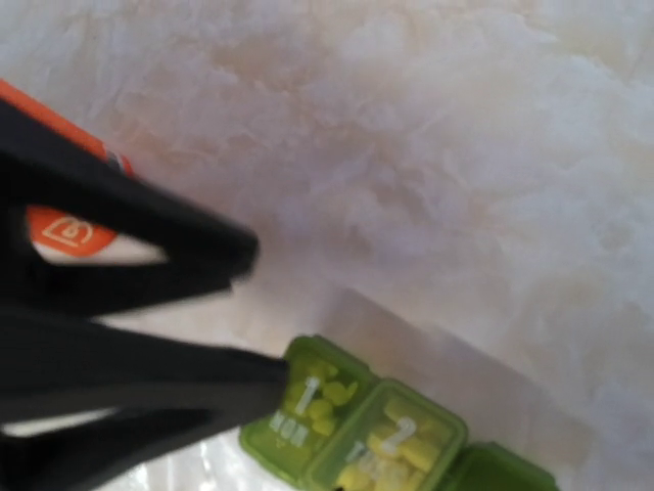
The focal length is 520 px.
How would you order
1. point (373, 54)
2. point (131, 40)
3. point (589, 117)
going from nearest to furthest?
point (589, 117), point (373, 54), point (131, 40)

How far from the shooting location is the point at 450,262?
0.168 m

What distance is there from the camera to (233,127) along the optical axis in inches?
8.43

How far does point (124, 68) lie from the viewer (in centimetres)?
25.2

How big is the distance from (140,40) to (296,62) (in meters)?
0.099

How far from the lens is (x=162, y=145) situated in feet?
0.742

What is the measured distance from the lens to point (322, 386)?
0.483 ft

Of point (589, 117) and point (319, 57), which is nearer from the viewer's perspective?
point (589, 117)

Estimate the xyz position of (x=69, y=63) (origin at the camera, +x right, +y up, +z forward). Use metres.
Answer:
(-0.144, 0.104, 0.272)

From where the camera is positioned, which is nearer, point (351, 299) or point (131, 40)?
point (351, 299)

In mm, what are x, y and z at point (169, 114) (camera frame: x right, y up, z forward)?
(-70, 60, 230)

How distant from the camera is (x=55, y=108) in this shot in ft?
0.869

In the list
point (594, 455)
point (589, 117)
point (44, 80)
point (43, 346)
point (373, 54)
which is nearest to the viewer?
point (43, 346)

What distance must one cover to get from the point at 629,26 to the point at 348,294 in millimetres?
141

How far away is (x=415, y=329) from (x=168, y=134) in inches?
5.51

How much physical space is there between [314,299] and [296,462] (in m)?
0.058

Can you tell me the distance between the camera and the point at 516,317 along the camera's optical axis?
0.510ft

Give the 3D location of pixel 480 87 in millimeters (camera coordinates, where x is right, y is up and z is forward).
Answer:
(57, 57, 179)

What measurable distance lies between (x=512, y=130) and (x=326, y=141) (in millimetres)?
68

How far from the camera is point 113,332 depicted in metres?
0.085

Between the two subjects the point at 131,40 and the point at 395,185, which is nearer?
the point at 395,185

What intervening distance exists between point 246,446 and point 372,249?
7.7 centimetres

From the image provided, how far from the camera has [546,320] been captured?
152 millimetres
